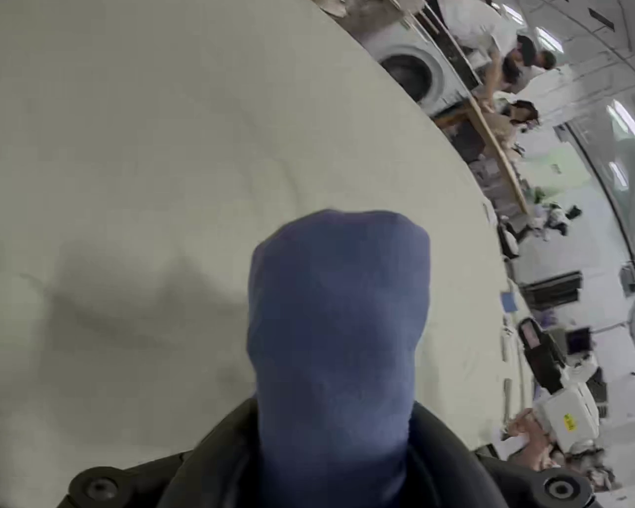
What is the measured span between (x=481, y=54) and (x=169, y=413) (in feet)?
6.031

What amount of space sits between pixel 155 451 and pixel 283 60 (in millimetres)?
532

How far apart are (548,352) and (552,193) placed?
206.34 inches

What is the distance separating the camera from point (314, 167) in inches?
14.38

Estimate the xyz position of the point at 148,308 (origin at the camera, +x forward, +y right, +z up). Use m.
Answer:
(0.187, -0.128, -0.041)

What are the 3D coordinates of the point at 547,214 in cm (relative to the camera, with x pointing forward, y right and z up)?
(325.4, 343.1, 60.9)

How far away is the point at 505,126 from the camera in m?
1.724

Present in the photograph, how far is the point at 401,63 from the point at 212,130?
4.518ft

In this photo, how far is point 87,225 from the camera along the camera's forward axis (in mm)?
166

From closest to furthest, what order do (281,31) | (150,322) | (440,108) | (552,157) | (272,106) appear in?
(150,322) → (272,106) → (281,31) → (440,108) → (552,157)

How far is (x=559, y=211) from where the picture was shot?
3.087 metres

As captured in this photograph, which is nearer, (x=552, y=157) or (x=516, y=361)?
(x=516, y=361)

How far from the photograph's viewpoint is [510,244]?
354.9 cm

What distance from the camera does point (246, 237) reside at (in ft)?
0.874

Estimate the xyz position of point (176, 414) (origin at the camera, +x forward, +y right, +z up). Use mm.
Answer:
(175, -109, -122)

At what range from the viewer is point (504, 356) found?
78.8 cm

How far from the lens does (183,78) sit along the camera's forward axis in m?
0.253

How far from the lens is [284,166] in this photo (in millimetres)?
327

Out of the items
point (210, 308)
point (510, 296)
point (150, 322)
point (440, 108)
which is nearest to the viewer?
point (150, 322)

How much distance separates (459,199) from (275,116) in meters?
0.752

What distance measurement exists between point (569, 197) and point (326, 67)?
5.234m

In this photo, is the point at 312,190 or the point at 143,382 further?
the point at 312,190

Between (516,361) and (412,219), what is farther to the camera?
(516,361)
